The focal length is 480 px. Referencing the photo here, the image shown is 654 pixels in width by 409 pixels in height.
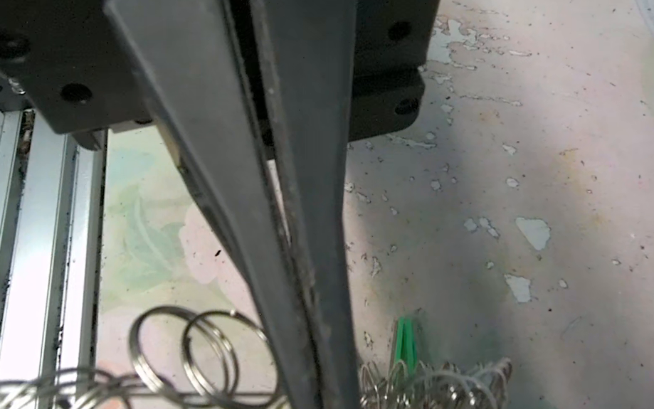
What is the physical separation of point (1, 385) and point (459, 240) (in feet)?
0.806

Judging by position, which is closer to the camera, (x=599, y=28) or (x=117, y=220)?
(x=117, y=220)

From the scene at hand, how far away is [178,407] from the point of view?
242mm

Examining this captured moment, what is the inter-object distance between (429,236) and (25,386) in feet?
0.718

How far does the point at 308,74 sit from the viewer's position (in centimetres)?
8.6

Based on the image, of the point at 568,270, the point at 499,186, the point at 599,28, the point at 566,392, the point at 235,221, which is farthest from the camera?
the point at 599,28

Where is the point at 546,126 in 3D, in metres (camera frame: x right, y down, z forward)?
(0.147, -0.049, 0.315)

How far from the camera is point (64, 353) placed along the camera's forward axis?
253 mm

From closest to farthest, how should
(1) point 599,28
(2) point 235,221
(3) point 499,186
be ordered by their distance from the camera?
(2) point 235,221
(3) point 499,186
(1) point 599,28

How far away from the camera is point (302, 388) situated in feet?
0.264

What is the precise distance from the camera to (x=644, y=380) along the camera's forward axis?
9.80 inches

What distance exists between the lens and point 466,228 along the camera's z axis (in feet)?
0.927

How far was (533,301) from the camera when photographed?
26.5cm

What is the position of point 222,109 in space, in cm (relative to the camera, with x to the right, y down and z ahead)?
(-1.7, -1.5, 8.0)

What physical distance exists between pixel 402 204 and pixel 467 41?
0.457 ft

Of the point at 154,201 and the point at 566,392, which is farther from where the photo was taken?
the point at 154,201

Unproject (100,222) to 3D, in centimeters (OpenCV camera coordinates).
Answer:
(-13.4, 1.0, 29.2)

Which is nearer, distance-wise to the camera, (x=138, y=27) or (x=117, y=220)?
(x=138, y=27)

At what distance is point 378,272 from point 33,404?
7.12 inches

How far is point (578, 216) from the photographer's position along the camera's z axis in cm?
28.7

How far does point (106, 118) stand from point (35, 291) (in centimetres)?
20.0

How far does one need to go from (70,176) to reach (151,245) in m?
0.073

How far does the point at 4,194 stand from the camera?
0.290m
